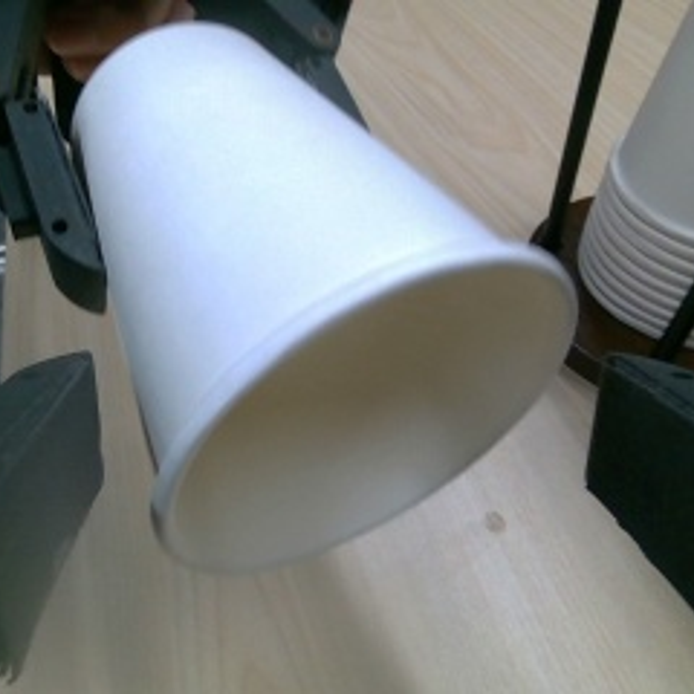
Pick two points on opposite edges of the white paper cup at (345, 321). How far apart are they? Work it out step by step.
True size ≈ 7.7 cm
Edges: (296, 78), (386, 517)
Size in pixels = √((386 - 296)² + (517 - 78)²) = 448 px
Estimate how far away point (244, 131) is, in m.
0.096
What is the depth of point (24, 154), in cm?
12.0
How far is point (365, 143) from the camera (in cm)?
9.4
